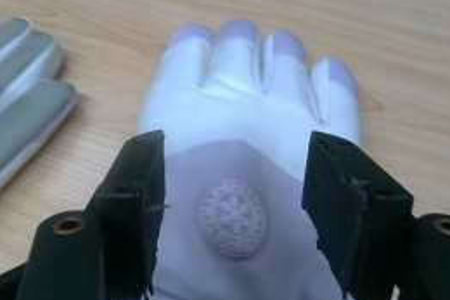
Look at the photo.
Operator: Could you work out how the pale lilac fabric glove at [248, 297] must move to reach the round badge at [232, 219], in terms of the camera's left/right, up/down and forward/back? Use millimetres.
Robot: 3 mm to the left, 19 mm up and 16 mm forward
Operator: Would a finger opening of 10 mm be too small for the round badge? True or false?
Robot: true
